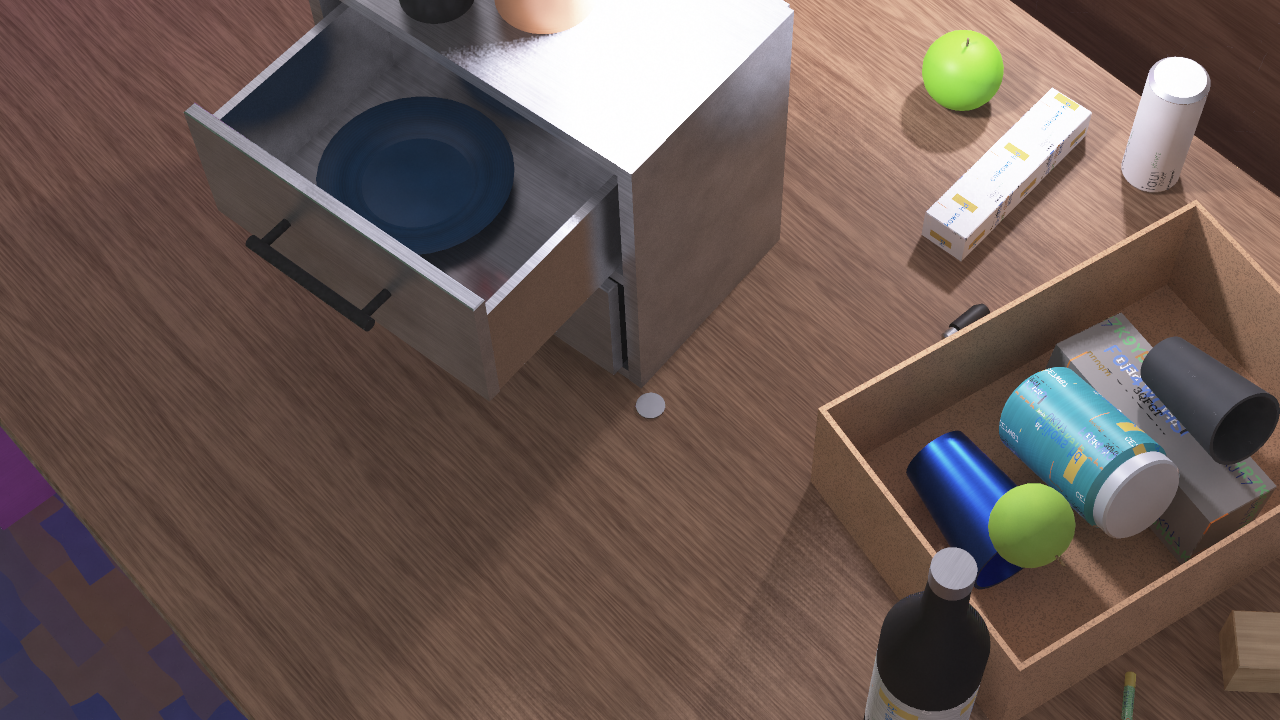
Q1. Quick one: depth of the plate located at (420, 170)? Roughly is fine.
A1. Approx. 1.6 metres

Q2. Is the distance from the camera to the spot at (1215, 143) smaller than the distance from the camera to the can located at (1165, 123)?
A2. No

Q3. How far away does the cup located at (1210, 400) sit from the point where this was shot? Roughly is fine.
A3. Approx. 1.5 metres

Q4. Quick one: depth of the spot at (405, 228)? Roughly is fine.
A4. Approx. 1.6 metres

Q5. Estimate how far the can located at (1165, 123) lies from the plate located at (420, 170) in the physical scene. Roughly is fine.
A5. Approx. 0.6 metres

Q6. So is the spot at (964, 338) further from the camera than 0.8 metres, would you say?
A6. Yes

Q7. I want to know how far the spot at (708, 42) is from the camera. Roughly is fine.
A7. Approx. 1.5 metres

